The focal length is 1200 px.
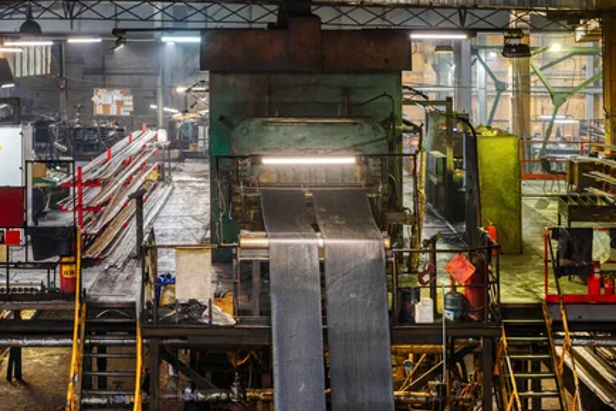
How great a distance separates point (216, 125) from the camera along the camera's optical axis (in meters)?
21.8

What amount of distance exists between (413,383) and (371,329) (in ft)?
9.45

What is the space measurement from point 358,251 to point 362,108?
228 inches

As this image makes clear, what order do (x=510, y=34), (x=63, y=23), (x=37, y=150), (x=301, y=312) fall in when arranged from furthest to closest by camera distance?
(x=63, y=23)
(x=37, y=150)
(x=510, y=34)
(x=301, y=312)

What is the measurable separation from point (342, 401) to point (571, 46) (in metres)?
39.9

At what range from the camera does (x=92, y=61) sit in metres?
55.8

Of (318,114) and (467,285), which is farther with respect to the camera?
(318,114)

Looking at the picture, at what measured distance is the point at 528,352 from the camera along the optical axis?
18.6 m

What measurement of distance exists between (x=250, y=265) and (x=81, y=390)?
4289 mm

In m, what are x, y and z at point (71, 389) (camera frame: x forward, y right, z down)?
(16.11, -3.18, 2.47)

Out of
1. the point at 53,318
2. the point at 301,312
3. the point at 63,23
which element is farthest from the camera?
the point at 63,23

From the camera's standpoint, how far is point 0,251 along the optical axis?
21.5m

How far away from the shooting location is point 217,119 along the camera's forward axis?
21821 mm

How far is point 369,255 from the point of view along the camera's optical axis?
1682cm

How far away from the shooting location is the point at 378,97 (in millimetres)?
21979

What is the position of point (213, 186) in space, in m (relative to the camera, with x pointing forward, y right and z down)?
(21.20, -1.67, -0.34)

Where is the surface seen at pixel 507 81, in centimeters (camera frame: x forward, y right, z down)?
(6012, 1002, -624)

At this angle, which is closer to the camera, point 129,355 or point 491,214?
point 129,355

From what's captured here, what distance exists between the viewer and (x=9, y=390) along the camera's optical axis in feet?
79.4

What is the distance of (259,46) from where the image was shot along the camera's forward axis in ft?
72.1

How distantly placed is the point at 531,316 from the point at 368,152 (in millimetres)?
4128

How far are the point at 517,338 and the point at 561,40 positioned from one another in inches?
1504
